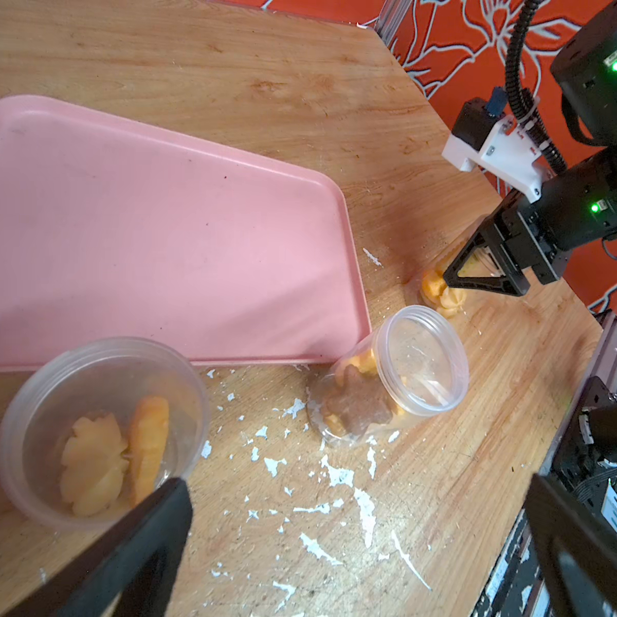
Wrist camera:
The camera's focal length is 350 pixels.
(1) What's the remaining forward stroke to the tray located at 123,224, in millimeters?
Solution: 216 millimeters
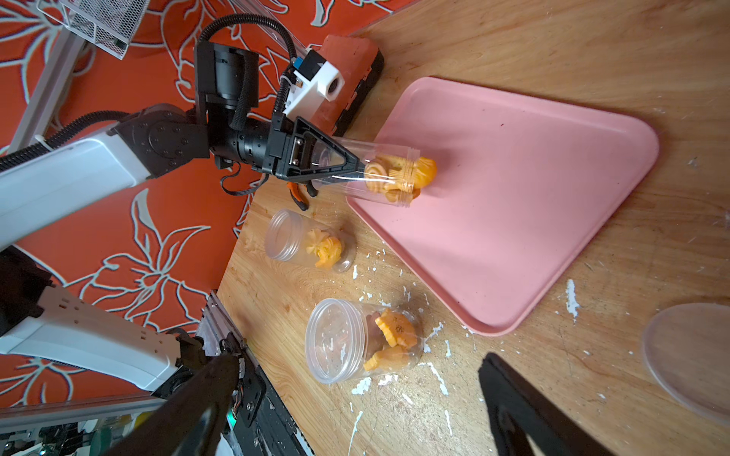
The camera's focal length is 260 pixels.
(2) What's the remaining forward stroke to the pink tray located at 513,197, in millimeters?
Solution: 189 millimeters
